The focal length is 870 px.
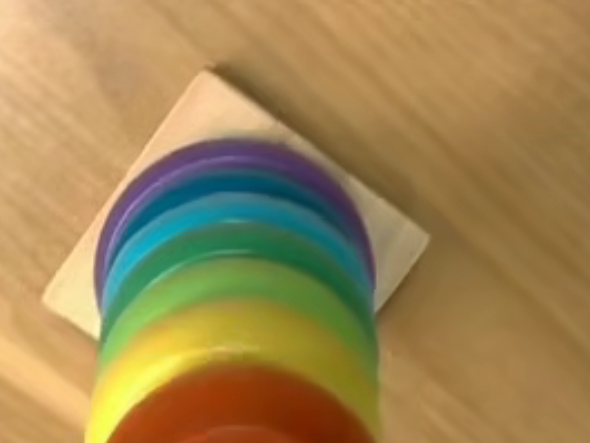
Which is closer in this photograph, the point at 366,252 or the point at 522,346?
the point at 366,252

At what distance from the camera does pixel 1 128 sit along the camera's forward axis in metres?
0.26

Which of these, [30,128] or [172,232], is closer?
[172,232]

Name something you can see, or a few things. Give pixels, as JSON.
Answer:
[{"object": "light green ring", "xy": [239, 281]}, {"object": "light blue ring", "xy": [234, 210]}, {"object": "purple ring", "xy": [234, 154]}, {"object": "yellow ring", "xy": [234, 335]}]

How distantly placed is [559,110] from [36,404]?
0.19 meters

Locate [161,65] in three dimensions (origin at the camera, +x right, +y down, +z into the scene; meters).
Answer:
(-0.040, -0.046, 0.257)

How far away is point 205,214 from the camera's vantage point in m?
0.19

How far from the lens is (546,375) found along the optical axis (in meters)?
0.29

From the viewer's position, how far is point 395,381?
28.6 cm

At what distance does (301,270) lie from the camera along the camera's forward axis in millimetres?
169

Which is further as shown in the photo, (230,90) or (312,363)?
(230,90)

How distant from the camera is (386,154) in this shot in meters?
0.27

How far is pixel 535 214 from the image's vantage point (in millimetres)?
275

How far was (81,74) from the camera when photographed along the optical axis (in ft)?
0.84

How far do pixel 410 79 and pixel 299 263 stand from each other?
0.11 metres

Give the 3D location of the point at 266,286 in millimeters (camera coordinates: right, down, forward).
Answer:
(-5, 12, 156)

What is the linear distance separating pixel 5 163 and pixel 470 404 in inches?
6.65

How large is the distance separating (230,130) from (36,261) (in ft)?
0.26
